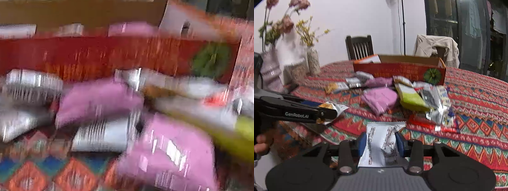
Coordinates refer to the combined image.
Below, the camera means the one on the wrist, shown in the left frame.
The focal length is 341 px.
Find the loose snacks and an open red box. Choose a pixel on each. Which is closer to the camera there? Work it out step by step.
Loose snacks: pixel (165, 156), depth ≈ 24.1 cm
Open red box: pixel (96, 60), depth ≈ 35.3 cm
Depths: 24.1 < 35.3
Closer to the camera: loose snacks
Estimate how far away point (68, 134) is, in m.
0.300
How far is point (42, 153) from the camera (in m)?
0.274
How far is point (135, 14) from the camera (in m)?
0.554
